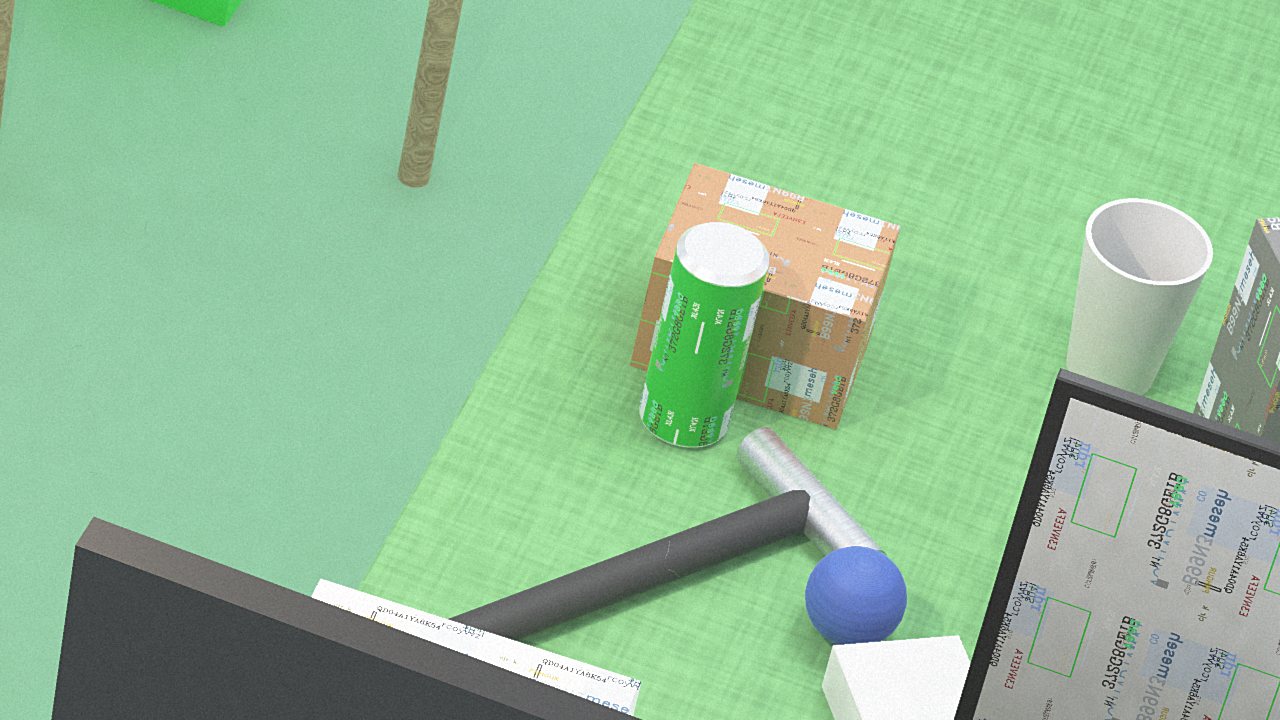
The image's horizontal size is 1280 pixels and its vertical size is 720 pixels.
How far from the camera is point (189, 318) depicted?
175.67 inches

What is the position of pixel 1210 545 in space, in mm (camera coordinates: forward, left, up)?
(2482, -263, -85)

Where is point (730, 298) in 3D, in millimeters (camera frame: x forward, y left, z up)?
(3021, -51, 34)

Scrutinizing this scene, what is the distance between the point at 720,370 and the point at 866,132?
0.333 meters

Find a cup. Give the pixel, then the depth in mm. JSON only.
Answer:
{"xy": [1134, 290], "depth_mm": 3126}

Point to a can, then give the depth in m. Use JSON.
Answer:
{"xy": [703, 334], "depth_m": 3.039}

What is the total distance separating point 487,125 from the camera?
4710 millimetres

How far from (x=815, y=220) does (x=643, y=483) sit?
0.629 feet

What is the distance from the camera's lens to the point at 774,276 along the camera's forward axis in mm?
3093

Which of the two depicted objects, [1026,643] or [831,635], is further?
[831,635]

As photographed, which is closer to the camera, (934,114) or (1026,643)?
(1026,643)

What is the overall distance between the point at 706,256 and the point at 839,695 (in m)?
0.262

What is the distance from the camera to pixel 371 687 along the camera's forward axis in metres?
2.320

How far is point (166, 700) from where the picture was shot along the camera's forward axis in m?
2.368

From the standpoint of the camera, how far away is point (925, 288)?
324.3 centimetres

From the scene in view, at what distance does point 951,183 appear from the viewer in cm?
332.0

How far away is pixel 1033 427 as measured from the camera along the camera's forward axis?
3.167 metres

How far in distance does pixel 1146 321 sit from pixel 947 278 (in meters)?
0.157

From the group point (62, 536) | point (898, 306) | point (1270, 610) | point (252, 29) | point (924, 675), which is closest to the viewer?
point (1270, 610)
